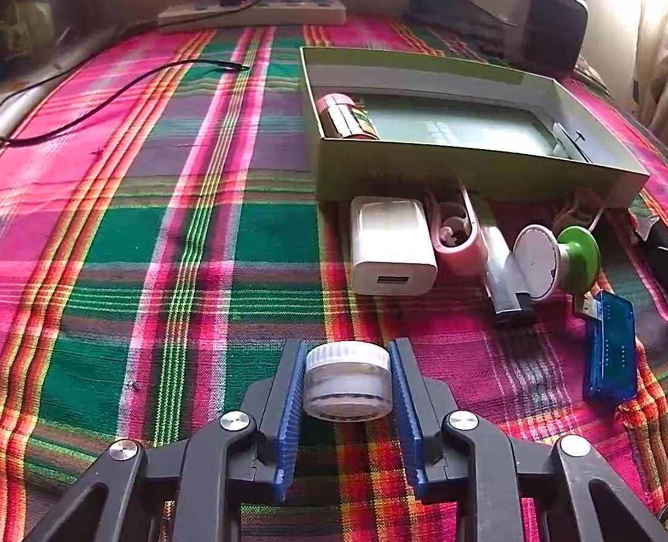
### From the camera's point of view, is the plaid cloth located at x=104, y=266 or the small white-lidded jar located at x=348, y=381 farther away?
The plaid cloth

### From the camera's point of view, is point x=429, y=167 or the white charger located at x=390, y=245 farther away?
Point x=429, y=167

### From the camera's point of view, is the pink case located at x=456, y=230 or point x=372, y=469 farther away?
The pink case located at x=456, y=230

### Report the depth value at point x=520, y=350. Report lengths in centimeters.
13.8 cm

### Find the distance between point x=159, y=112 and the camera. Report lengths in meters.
0.234 m

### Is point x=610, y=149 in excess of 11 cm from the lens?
Yes

